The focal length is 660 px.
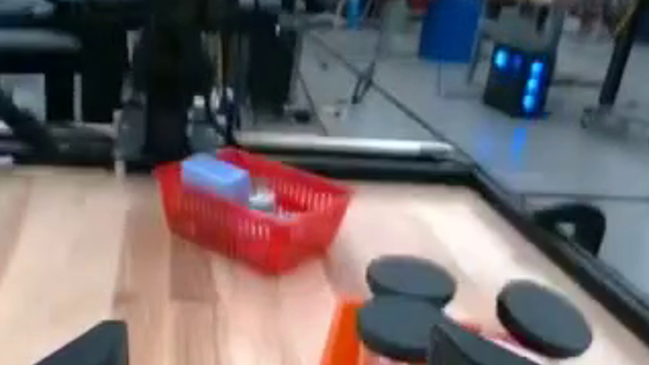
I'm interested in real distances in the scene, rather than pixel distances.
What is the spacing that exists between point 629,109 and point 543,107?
67.5cm

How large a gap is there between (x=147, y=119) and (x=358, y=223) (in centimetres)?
25.8

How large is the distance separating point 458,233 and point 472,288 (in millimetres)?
118

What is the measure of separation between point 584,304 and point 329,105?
4058 millimetres

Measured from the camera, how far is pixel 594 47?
5337 mm

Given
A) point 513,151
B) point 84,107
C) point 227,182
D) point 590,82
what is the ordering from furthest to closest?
point 590,82, point 513,151, point 84,107, point 227,182

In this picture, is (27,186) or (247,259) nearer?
(247,259)

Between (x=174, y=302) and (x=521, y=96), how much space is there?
15.705 ft

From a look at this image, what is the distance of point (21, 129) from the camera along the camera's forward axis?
0.708 metres

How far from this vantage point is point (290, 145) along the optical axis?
857 mm

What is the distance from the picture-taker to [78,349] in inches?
3.42

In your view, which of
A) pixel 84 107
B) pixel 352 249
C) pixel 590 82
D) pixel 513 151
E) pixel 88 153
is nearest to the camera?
pixel 352 249

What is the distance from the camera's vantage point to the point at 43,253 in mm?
529

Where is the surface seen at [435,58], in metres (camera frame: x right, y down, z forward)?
(0.768, -0.881, 5.062)

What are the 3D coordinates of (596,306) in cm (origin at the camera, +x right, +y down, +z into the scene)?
(22.1, 10.4, 58.4)

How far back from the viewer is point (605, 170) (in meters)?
4.092

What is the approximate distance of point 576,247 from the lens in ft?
2.169

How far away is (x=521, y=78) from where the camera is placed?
4971 millimetres

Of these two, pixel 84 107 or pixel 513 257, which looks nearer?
pixel 513 257

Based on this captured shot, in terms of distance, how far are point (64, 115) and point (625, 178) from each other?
353.9 centimetres

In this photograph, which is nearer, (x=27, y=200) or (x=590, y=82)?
(x=27, y=200)

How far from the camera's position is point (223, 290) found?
516 millimetres

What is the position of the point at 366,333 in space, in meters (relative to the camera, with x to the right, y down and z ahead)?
(0.018, 0.068, 0.302)
